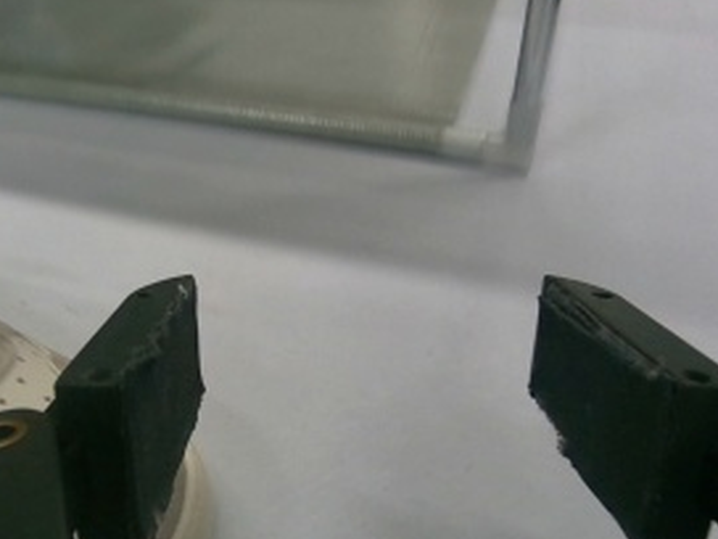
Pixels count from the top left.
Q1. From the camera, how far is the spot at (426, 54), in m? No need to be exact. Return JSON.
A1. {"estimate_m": 0.28}

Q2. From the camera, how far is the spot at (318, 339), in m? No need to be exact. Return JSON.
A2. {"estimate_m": 0.17}

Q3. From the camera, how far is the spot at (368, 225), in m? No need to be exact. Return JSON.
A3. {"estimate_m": 0.21}

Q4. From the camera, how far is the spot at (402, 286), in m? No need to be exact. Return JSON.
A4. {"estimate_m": 0.19}

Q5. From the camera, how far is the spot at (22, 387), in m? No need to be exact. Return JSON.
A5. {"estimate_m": 0.11}

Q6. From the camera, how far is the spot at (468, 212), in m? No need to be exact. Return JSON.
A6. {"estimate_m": 0.21}

